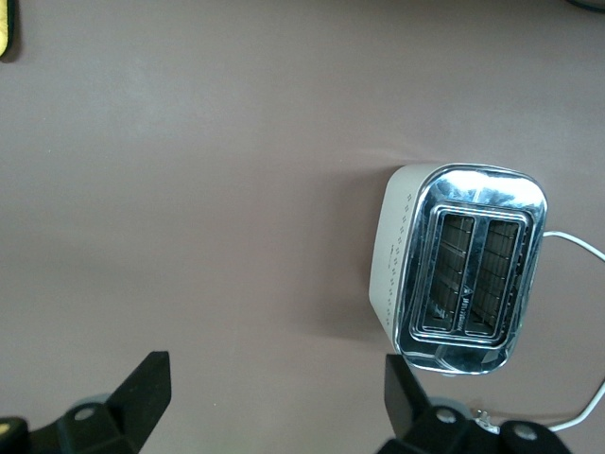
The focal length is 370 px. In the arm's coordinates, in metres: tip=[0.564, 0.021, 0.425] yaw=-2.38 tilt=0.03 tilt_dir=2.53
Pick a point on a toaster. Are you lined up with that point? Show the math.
Toaster: at (460, 226)
Spot straight below the gripper: (293, 227)
Gap right in the picture: about 0.198 m
Gap up in the picture: about 0.020 m
Picture right, in the arm's axes = (cos(yaw), sin(yaw)) = (cos(-2.38), sin(-2.38)) = (-0.724, -0.690)
Picture up, in the arm's axes = (-sin(yaw), cos(yaw)) = (0.690, -0.724)
Move = gap right * picture right + gap up * picture up = 0.198 * (-0.724, -0.690) + 0.020 * (0.690, -0.724) = (-0.130, -0.151) m
New position = tip + move = (0.564, 0.021) + (-0.130, -0.151) = (0.434, -0.130) m
Length of the move = sqrt((-0.130)^2 + (-0.151)^2) = 0.199 m
Lined up (within 0.02 m)? 0.199 >= 0.02, so no
